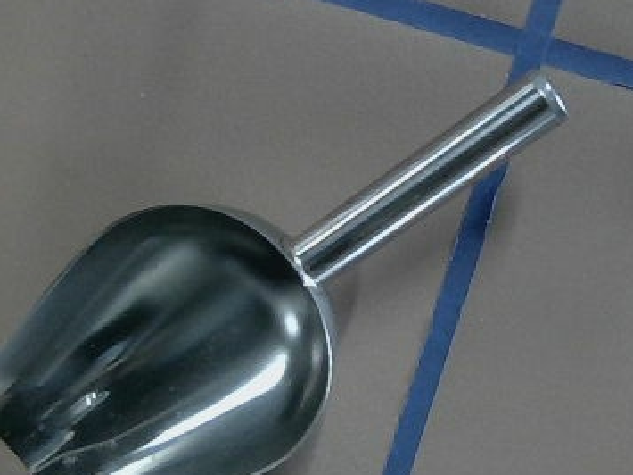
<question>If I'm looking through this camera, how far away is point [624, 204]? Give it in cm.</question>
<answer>29.5</answer>
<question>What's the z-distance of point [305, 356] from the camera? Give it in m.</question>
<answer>0.273</answer>
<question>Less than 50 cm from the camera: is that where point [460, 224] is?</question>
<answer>yes</answer>
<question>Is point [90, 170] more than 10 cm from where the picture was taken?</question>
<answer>yes</answer>
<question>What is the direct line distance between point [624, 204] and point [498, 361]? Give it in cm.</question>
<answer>7.3</answer>
